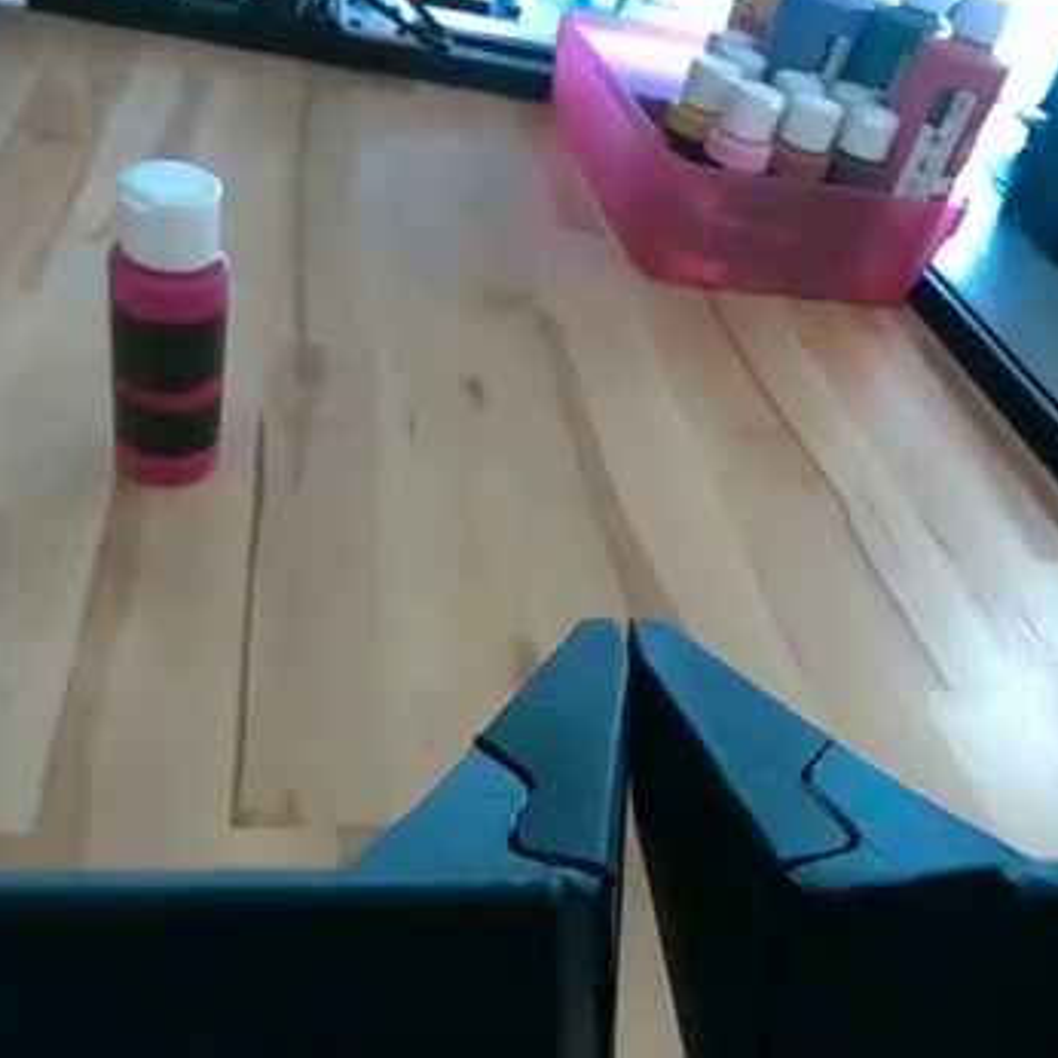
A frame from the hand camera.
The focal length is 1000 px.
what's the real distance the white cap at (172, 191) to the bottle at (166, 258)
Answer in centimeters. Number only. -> 1.8
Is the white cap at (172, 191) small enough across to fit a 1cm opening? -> no
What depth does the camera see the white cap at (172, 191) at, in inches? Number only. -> 10.6
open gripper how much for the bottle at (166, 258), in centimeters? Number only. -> 3.1
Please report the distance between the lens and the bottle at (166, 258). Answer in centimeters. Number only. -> 27.3
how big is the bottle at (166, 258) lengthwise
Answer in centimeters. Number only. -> 10.2
